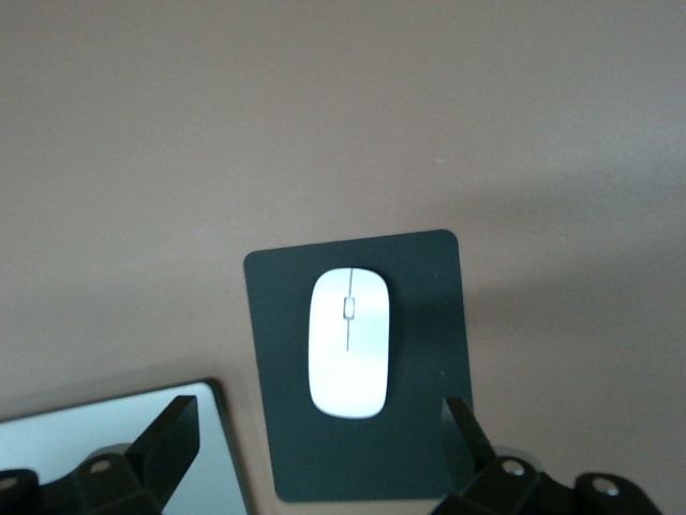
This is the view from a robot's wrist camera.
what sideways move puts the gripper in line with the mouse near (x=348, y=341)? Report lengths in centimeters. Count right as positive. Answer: +1.2
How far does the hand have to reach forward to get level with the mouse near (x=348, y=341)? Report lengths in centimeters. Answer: 13.1
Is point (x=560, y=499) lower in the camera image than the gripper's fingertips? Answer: yes
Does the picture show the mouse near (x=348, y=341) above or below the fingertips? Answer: above
